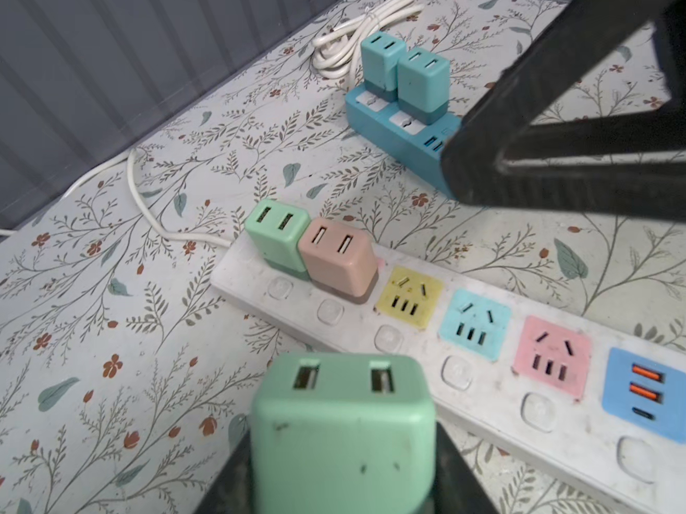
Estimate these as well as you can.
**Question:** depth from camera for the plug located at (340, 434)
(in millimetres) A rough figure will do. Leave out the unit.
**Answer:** 74

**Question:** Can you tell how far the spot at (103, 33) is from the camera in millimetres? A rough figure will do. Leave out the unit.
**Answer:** 391

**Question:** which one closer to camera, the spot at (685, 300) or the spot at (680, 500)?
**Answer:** spot at (680, 500)

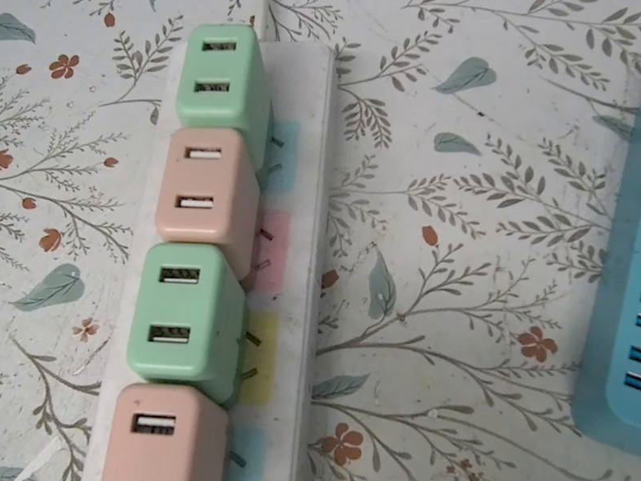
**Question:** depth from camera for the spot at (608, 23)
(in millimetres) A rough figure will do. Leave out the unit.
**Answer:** 297

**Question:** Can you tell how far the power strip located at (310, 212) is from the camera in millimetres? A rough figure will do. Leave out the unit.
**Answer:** 225

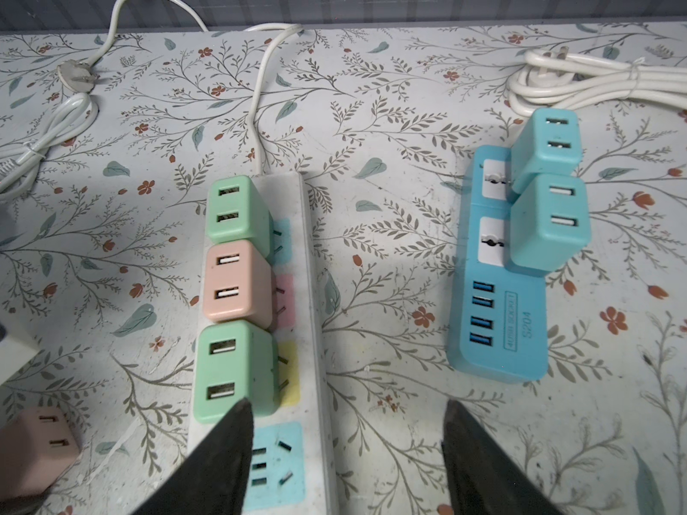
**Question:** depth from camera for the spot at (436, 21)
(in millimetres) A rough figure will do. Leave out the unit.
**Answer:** 374

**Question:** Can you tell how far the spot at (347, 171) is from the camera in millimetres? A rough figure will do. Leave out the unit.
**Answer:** 266

